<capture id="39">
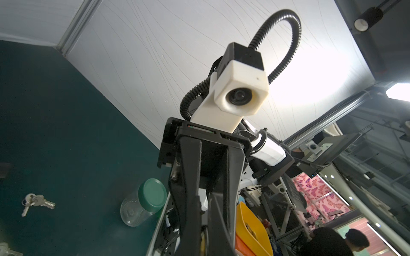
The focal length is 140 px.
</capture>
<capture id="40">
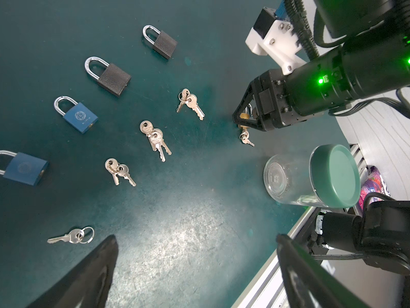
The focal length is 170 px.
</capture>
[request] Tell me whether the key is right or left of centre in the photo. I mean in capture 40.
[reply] left
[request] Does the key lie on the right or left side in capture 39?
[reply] left
